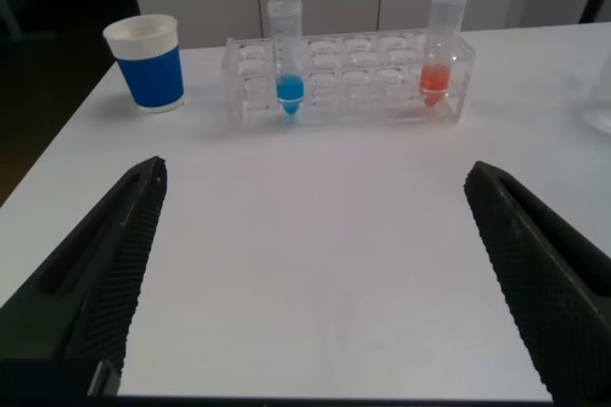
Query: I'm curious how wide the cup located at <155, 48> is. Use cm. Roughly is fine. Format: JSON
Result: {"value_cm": 6}
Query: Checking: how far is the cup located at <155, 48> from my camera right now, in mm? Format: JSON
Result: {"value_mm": 409}
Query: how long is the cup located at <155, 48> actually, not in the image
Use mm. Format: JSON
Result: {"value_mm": 106}
